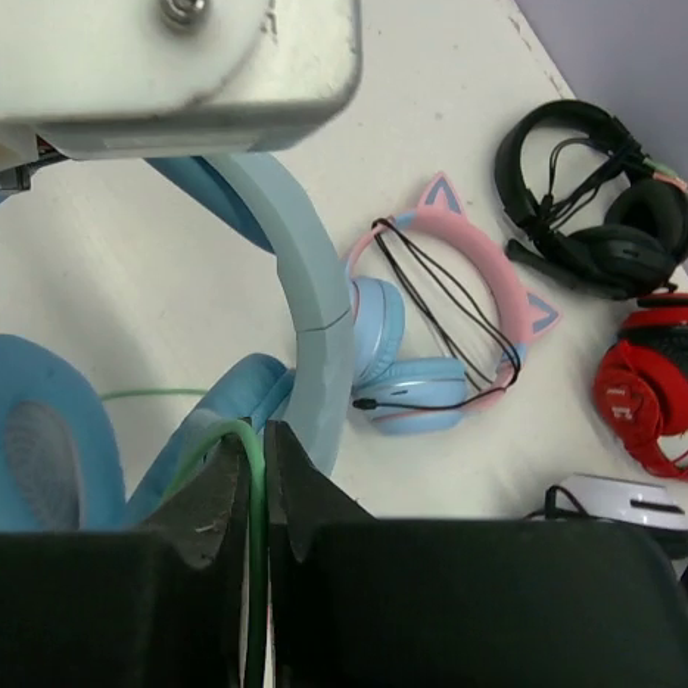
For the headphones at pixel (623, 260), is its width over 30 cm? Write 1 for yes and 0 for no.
0
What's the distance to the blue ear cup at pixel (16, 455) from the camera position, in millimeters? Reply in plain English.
Along the camera's viewing axis, the blue ear cup at pixel (16, 455) is 226 mm out.
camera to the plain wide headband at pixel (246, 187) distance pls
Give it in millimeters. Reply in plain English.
In camera coordinates, the plain wide headband at pixel (246, 187) has a depth of 165 mm.
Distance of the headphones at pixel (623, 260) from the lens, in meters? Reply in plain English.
The depth of the headphones at pixel (623, 260) is 0.494 m.
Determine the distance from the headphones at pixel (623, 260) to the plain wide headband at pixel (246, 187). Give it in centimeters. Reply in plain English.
Straight-line distance, the headphones at pixel (623, 260) to the plain wide headband at pixel (246, 187): 45.7 cm.
